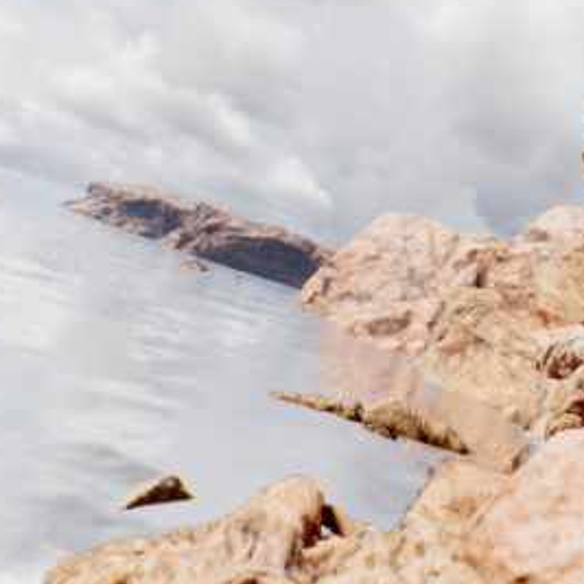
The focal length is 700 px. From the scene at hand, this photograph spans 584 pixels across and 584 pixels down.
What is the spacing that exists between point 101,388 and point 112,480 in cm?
1465

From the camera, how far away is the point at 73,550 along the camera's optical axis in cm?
2712

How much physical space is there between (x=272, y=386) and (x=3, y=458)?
3239 centimetres

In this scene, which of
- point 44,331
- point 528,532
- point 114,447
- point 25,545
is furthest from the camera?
point 44,331

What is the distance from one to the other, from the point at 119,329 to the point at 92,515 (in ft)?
130

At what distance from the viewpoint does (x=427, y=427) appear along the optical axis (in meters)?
59.1

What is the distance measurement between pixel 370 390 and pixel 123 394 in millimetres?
34398

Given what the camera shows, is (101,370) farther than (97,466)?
Yes

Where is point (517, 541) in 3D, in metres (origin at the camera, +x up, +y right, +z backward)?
(-5.15, 4.76, -14.56)

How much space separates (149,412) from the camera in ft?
150

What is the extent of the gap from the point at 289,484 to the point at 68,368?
32935mm

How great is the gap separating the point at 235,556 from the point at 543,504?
26.6ft

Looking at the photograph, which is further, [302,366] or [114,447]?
[302,366]

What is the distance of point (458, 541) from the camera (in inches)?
618

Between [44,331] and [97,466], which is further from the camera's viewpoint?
[44,331]

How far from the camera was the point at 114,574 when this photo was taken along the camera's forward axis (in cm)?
2064

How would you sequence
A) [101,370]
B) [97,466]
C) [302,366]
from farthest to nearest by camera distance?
[302,366] → [101,370] → [97,466]

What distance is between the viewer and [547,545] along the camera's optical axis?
14140 millimetres

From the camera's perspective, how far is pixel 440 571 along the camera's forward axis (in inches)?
610

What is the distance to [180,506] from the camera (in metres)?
33.2

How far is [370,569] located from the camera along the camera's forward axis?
56.4 ft

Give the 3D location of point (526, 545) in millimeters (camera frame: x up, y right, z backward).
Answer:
(-5198, 4903, -14428)

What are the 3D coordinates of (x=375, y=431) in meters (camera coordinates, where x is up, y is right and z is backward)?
(-11.02, 7.09, -57.45)
